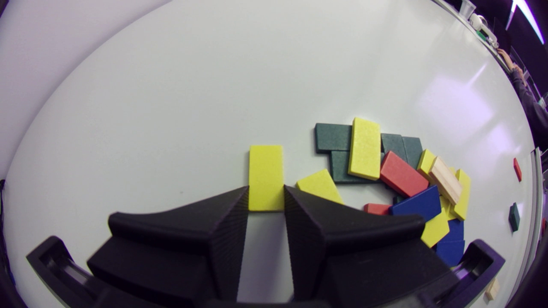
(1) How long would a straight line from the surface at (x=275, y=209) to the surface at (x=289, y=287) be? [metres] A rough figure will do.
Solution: 0.05 metres
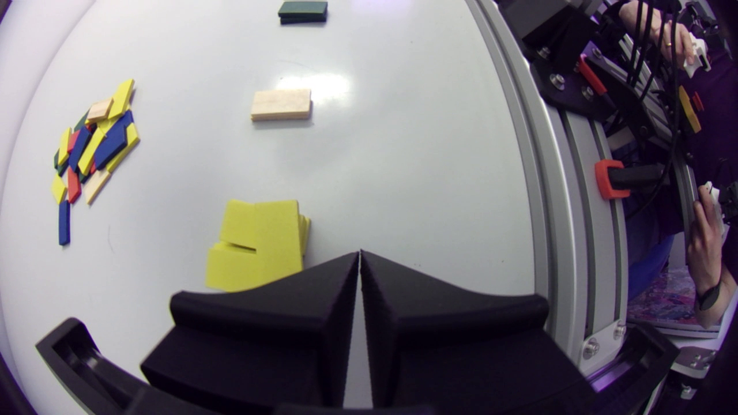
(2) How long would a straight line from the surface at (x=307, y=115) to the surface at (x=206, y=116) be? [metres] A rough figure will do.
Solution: 0.08 metres
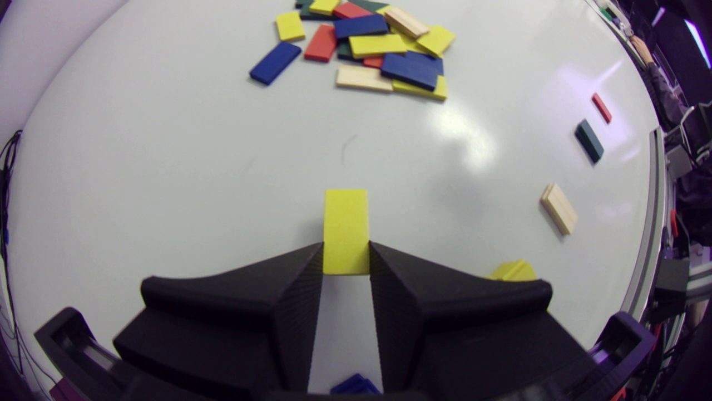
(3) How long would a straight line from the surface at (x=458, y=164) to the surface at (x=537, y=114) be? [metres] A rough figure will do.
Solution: 0.11 metres
